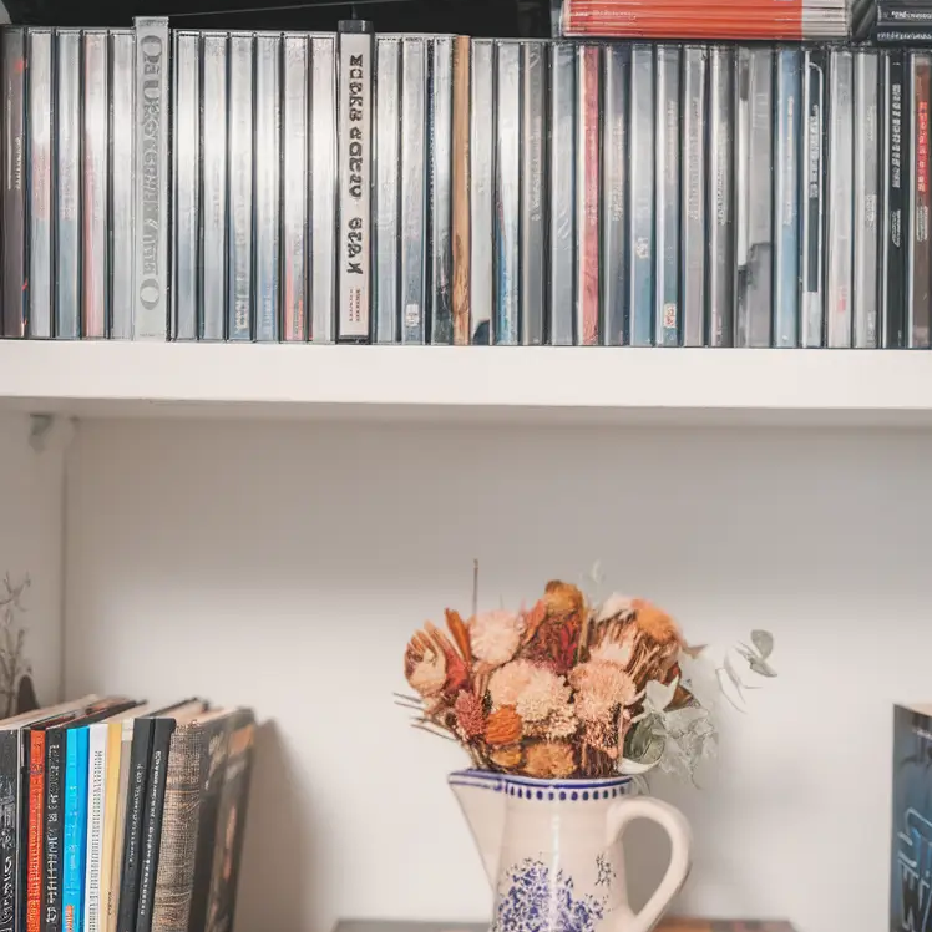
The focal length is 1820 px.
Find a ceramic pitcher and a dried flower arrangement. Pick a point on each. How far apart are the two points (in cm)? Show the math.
Ceramic pitcher: at (565, 876), depth ≈ 79.7 cm
Dried flower arrangement: at (572, 684), depth ≈ 79.2 cm
Difference in the image plane ≈ 8.4 cm
Depth difference = 79.7 - 79.2 = 0.5 cm
Distance = √(difference in the image plane² + depth difference²) = √(8.4² + 0.5²) = 8.4 cm
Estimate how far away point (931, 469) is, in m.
0.93
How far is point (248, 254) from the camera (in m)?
0.78
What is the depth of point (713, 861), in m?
0.94
